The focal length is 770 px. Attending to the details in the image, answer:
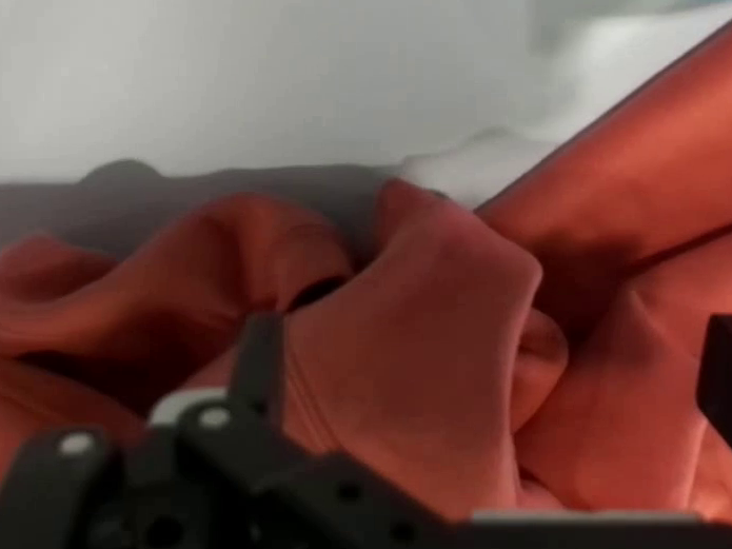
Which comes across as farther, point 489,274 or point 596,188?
point 596,188

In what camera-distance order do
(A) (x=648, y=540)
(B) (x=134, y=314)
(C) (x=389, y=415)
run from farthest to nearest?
(B) (x=134, y=314) > (C) (x=389, y=415) > (A) (x=648, y=540)

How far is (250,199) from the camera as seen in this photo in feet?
0.79

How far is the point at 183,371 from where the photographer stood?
24.4cm

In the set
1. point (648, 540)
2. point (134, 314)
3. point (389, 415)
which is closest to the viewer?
point (648, 540)

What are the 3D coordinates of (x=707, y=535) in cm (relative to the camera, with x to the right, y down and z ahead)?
(4.1, 3.2, 9.5)

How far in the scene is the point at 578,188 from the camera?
24.4 centimetres

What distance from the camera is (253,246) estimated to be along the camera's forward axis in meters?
0.24

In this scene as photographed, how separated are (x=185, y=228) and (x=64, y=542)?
6.01 inches

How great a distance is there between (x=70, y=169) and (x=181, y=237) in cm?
5.9

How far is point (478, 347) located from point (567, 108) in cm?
8.4

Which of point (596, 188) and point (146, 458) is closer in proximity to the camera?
point (146, 458)

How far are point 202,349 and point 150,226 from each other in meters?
0.06

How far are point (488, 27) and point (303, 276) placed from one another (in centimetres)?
9.1

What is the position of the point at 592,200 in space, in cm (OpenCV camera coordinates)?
(7.1, -2.3, 24.6)

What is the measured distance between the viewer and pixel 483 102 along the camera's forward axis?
0.777 feet

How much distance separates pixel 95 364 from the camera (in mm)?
233

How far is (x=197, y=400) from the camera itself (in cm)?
12.0

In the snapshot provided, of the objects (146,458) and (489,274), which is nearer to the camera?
(146,458)

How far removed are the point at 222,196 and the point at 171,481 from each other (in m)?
0.16

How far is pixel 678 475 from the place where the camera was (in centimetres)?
24.3

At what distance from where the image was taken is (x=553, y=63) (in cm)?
22.9

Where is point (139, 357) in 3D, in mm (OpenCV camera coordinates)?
(-70, 26, 236)
